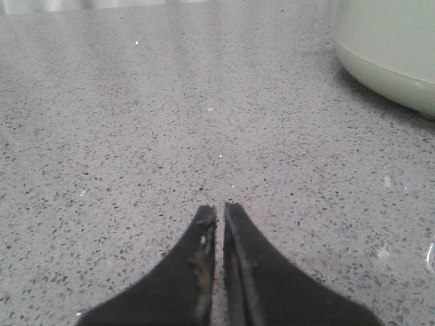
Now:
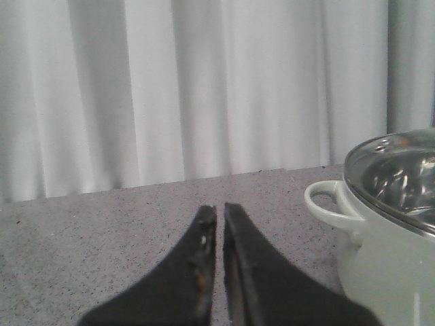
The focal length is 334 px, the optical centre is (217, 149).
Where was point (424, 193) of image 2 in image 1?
out of view
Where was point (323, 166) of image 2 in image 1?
out of view
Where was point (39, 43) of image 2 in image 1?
out of view
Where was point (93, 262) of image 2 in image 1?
[58, 54]
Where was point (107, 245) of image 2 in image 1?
[74, 43]
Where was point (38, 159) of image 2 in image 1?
out of view
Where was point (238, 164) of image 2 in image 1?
out of view
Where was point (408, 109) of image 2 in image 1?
out of view
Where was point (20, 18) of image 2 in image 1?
out of view
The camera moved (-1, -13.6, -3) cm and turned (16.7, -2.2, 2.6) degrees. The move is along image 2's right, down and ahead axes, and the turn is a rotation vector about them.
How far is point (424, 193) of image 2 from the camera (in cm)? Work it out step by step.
Same point in image 1: out of view, so can't triangulate
Depth by eye ≈ 37.8 cm
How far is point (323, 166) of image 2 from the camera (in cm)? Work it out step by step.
Same point in image 1: out of view, so can't triangulate
Depth by eye ≈ 67.9 cm
